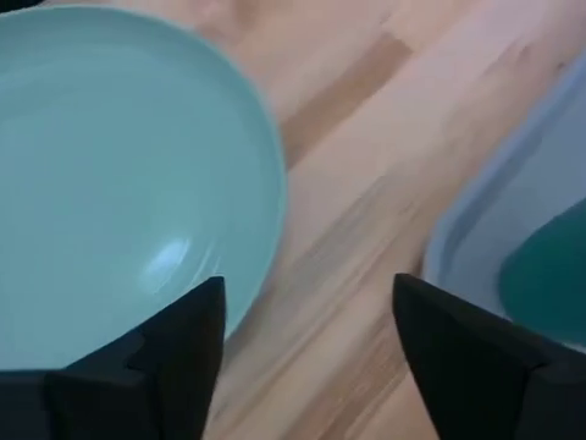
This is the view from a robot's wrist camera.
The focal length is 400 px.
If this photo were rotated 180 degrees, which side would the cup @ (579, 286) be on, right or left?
left
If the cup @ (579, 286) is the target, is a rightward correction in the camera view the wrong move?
no
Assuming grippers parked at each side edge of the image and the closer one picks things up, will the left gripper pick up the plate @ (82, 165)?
yes
